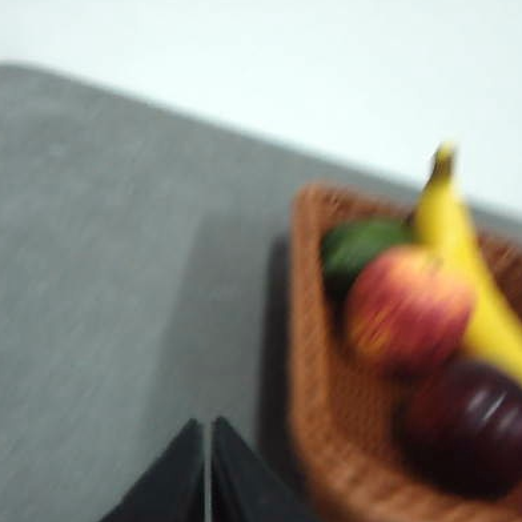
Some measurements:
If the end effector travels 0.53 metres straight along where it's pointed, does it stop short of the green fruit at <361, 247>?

No

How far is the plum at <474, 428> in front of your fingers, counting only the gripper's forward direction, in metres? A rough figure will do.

0.12

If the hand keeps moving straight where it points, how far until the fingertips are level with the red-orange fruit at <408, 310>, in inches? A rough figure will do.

8

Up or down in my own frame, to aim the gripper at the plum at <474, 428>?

down

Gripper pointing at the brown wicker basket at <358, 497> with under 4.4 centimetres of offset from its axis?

No

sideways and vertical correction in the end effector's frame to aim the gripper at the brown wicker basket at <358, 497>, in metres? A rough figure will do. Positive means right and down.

[+0.05, +0.07]

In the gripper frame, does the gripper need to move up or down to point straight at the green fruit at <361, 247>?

down

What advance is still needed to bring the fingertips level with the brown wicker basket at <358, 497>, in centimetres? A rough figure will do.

7

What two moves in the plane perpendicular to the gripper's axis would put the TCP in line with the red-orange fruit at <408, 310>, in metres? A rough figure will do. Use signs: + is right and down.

[+0.11, +0.06]

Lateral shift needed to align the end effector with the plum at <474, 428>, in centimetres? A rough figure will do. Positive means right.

+12

